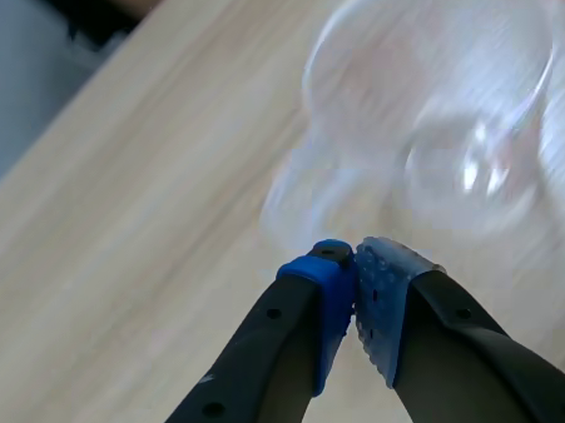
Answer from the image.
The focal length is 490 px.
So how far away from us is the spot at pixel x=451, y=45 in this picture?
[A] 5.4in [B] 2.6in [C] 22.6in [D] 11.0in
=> [D] 11.0in
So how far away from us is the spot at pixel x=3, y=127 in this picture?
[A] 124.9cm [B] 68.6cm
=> [B] 68.6cm
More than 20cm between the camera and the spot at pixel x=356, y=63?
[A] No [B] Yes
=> [B] Yes
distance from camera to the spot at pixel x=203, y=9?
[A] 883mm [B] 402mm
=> [B] 402mm
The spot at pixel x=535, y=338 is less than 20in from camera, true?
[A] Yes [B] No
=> [A] Yes
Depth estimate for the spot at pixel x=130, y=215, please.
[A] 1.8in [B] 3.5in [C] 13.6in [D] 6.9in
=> [C] 13.6in
